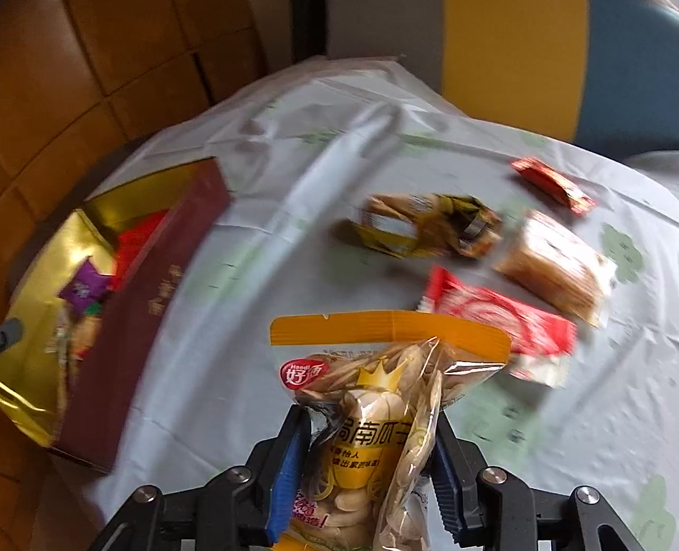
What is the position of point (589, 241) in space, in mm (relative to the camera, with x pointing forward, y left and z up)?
(204, -199, 37)

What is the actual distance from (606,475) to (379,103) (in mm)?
480

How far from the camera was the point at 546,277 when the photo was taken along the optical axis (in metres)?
0.169

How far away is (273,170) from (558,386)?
0.314 meters

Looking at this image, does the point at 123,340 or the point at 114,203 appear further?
the point at 114,203

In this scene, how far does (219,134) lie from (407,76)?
0.492 m

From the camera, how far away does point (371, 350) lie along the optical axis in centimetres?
10.1

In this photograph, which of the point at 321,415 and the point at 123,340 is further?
the point at 123,340

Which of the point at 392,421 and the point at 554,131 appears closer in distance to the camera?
the point at 392,421

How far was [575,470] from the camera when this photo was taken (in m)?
0.108

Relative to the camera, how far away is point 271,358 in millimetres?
181

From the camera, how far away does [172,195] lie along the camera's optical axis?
319 millimetres

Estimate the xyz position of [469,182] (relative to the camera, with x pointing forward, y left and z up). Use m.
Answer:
(0.263, -0.112, 0.086)

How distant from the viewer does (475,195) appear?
0.820 ft

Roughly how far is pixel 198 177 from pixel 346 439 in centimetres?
24.7

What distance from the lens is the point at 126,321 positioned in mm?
178

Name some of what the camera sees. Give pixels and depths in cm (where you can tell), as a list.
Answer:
- tablecloth (630, 380): 13.0 cm
- orange-bordered clear seed bag (371, 433)
- dark red outer wall (156, 296): 20.8 cm

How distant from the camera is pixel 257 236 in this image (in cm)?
25.7
